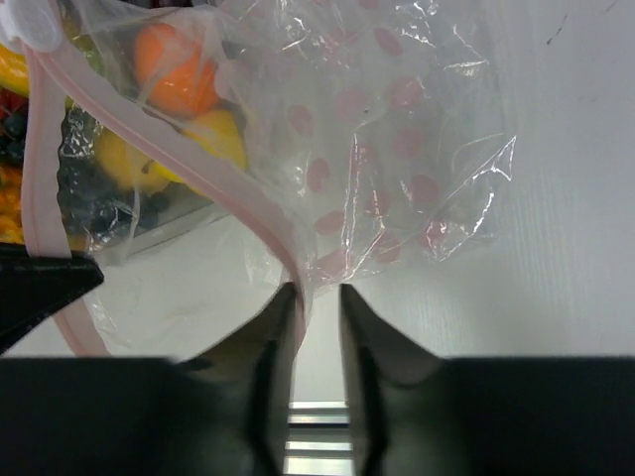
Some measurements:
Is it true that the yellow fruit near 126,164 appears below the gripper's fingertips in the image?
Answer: No.
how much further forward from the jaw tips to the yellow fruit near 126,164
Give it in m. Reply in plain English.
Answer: Measured along the approach axis, the fingertips are short of the yellow fruit near 126,164 by 0.167 meters.
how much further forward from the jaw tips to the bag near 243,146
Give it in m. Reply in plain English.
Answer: Measured along the approach axis, the fingertips are short of the bag near 243,146 by 0.178 meters.
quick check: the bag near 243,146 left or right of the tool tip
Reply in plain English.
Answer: In the photo, the bag near 243,146 is found to the left of the gripper.
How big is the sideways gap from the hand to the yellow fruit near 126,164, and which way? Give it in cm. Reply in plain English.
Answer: With respect to the gripper tips, the lateral displacement of the yellow fruit near 126,164 is 15.4 centimeters to the left.
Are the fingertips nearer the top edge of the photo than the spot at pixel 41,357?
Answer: Yes.
